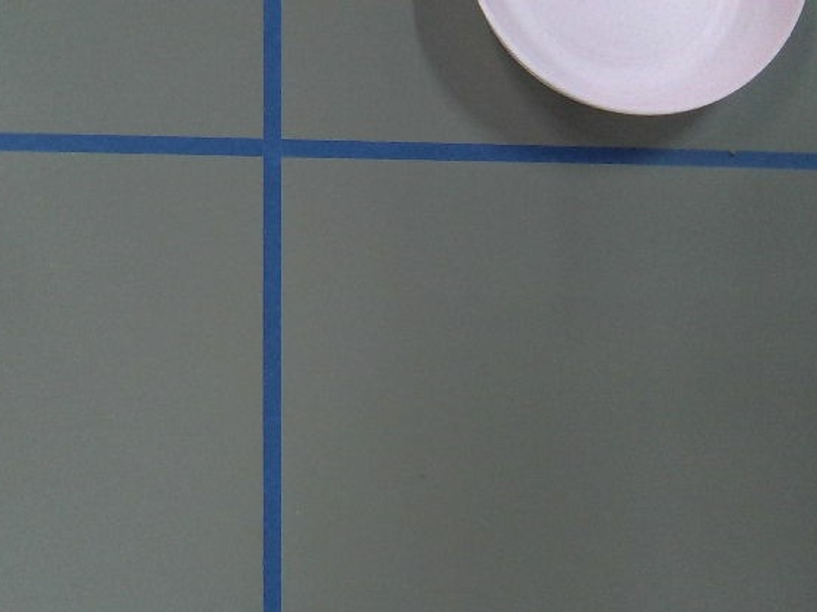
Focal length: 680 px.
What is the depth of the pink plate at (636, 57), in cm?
38.1
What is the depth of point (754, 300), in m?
0.402
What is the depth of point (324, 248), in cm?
38.3
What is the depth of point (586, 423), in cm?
39.5
